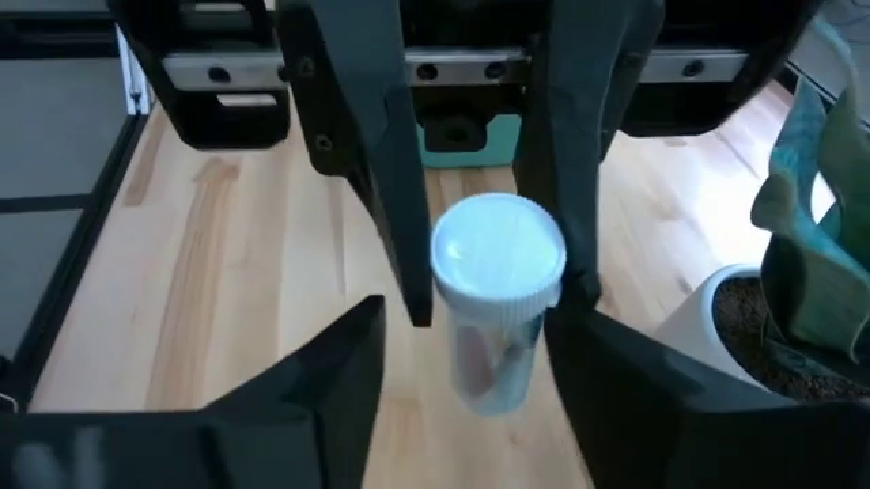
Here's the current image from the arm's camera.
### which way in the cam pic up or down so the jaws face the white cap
Up

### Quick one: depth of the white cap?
8.4 cm

